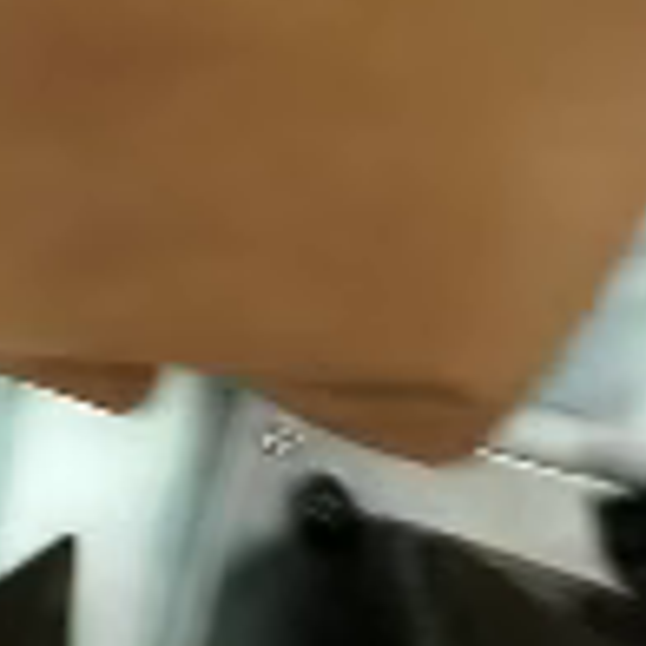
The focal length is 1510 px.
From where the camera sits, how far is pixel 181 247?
1.281 ft

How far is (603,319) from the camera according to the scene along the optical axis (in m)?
0.437

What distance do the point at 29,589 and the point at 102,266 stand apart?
226 millimetres

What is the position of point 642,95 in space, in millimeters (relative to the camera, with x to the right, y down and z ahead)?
(83, -59, 397)

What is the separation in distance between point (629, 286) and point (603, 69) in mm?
70

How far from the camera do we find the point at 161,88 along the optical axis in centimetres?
37.5

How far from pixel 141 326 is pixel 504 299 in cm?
9.8

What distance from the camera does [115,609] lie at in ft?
1.524

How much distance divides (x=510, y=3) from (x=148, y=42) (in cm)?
9.2

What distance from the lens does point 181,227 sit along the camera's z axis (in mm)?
388

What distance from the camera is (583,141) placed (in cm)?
39.8

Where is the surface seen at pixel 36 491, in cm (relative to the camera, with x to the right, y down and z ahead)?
(-8.6, 5.0, 45.0)

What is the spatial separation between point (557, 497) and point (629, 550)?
0.027 metres

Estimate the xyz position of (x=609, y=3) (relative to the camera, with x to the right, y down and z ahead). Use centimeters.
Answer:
(7.3, -8.2, 38.8)

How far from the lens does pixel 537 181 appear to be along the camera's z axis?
39.9 cm

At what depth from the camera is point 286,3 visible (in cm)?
37.3

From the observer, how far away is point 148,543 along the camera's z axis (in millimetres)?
457
